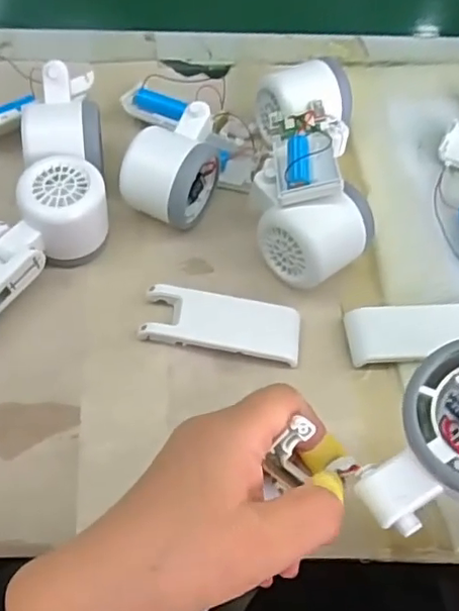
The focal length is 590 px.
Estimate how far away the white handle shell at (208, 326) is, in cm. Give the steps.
Opposite edges: (143, 324), (299, 353)
Real span ~ 10.4 cm
Span in the image = sqrt((299 - 143)**2 + (353 - 324)**2) = 159 px
Depth = focal length * real span / span in the image = 590 * 10.4 / 159 = 38.6 cm
